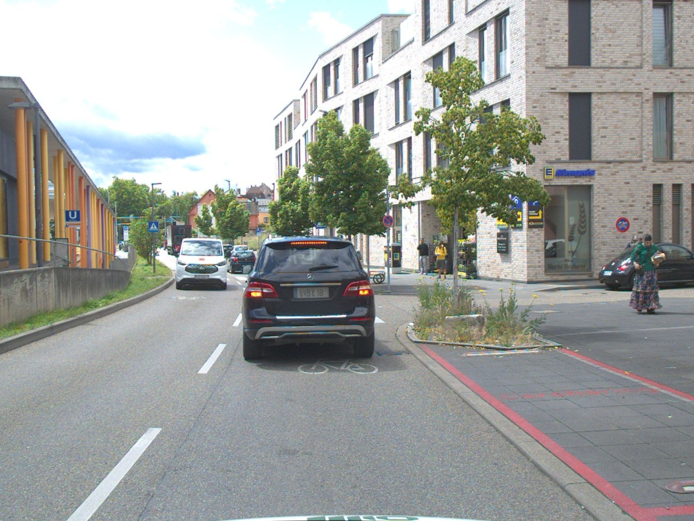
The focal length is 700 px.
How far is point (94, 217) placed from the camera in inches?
2194

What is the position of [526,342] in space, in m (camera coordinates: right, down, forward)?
(2.73, 1.18, 10.74)

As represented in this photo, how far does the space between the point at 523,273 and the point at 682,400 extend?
20.9 meters

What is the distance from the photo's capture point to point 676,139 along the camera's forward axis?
90.5ft

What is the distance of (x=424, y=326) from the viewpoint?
504 inches

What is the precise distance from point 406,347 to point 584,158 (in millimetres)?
18345

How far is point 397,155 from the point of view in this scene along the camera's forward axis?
134ft

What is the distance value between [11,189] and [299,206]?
18325 millimetres

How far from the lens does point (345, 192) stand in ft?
88.1

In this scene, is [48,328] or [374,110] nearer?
[48,328]

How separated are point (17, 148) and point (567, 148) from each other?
21.3 meters

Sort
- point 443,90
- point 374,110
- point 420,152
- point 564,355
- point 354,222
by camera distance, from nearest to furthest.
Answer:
point 564,355 → point 443,90 → point 354,222 → point 420,152 → point 374,110

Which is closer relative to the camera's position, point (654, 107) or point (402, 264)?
point (654, 107)

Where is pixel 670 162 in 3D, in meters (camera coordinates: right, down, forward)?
(12.52, -3.63, 27.51)

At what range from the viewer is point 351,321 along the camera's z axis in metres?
9.31

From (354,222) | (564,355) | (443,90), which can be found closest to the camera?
(564,355)

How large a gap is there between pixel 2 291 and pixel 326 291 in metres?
6.81

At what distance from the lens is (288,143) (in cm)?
7037

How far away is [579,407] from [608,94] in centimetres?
2317

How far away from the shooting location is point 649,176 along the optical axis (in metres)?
27.4

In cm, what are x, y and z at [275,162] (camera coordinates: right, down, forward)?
(-794, -1037, 7748)

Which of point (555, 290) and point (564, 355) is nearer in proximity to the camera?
point (564, 355)

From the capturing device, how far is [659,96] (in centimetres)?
2767
